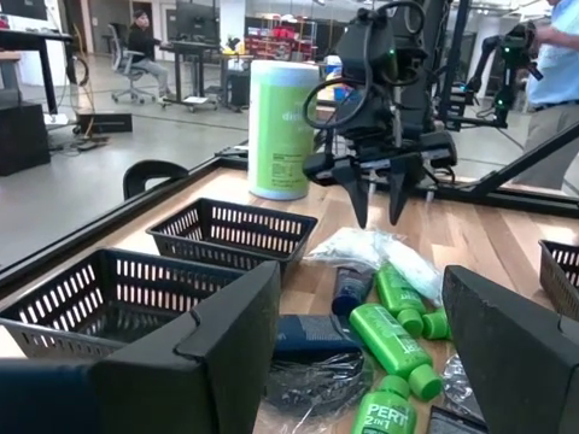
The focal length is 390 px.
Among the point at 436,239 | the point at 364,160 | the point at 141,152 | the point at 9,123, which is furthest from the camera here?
the point at 141,152

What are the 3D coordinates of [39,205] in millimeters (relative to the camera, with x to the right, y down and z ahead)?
(-1645, -74, 2742)

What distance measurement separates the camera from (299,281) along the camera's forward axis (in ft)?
1.449

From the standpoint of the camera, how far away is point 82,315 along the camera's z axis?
1.160 feet

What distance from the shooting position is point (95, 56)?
15.898 feet

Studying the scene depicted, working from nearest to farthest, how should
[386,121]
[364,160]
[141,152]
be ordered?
1. [386,121]
2. [364,160]
3. [141,152]

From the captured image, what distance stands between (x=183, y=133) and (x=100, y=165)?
47.28 inches

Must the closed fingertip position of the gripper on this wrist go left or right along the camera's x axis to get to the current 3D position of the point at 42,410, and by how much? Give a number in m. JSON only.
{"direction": "left", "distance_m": 0.043}

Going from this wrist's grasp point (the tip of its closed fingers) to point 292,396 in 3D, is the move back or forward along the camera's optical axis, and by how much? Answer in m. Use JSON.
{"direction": "forward", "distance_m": 0.178}

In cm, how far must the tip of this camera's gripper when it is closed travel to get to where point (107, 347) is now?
22.6

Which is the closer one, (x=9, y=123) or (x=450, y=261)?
(x=450, y=261)

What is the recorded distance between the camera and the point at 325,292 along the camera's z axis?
16.76 inches

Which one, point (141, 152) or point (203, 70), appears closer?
point (141, 152)

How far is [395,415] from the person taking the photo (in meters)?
0.251

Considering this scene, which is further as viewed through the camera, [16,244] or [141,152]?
[141,152]

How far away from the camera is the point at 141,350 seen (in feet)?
0.211

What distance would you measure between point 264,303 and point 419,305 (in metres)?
0.315

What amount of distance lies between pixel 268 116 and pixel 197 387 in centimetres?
59.2

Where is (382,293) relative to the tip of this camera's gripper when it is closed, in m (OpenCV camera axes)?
(0.076, 0.059, 0.289)

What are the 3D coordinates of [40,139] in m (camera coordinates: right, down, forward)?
(-2.057, -0.645, 3.449)

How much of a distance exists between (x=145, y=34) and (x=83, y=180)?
2.370 meters

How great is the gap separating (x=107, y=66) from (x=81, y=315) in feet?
17.327

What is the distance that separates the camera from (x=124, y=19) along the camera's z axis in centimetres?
467.6

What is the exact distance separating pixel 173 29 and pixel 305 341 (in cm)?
502.9

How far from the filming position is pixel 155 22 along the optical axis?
15.220 ft

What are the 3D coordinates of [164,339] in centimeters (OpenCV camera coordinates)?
(-2.1, 2.1, 6.8)

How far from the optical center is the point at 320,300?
0.411m
